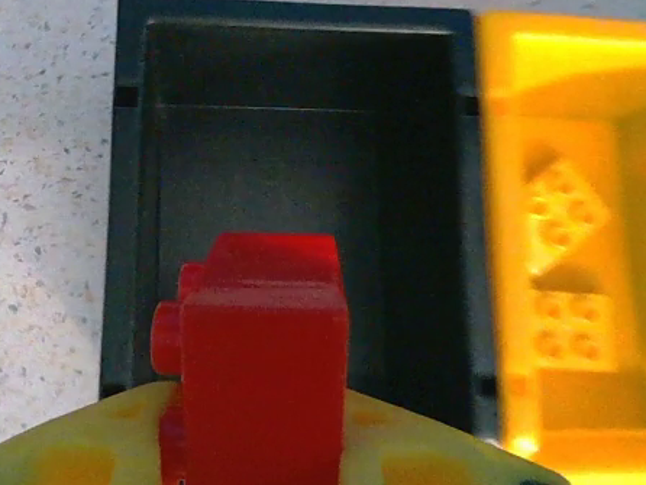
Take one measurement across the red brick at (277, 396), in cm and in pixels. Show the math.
Real size ≈ 1.9 cm
Edges: (177, 396), (344, 396)
Apparent size = 344 − 177 = 167 px
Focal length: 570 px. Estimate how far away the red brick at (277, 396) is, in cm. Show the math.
Depth = focal length × real size / apparent size = 570 × 1.9 / 167 = 6.5 cm
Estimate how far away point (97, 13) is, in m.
0.260
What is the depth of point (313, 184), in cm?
25.4
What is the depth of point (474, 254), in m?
0.176
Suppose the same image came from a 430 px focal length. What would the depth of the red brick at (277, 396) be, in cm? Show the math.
Depth = focal length × real size / apparent size = 430 × 1.9 / 167 = 4.9 cm
